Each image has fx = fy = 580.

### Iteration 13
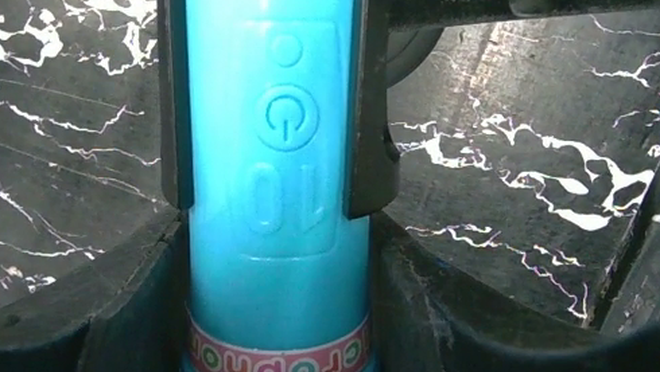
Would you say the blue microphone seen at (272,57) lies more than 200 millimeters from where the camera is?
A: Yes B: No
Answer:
B: No
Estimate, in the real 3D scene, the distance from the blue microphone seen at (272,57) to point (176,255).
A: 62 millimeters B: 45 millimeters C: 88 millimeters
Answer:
B: 45 millimeters
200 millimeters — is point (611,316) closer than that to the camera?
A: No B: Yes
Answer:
A: No

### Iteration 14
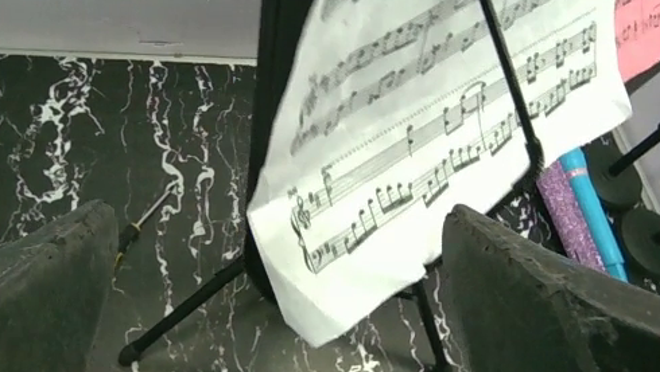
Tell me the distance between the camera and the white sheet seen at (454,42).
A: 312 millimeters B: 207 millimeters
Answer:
B: 207 millimeters
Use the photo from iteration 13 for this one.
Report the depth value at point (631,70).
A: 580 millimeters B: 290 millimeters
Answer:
B: 290 millimeters
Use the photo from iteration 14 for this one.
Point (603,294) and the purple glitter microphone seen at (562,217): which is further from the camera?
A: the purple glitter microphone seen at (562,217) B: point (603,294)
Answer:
A: the purple glitter microphone seen at (562,217)
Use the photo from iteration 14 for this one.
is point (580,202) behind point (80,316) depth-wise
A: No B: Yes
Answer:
B: Yes
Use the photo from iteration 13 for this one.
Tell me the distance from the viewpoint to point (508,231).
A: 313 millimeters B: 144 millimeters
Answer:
A: 313 millimeters
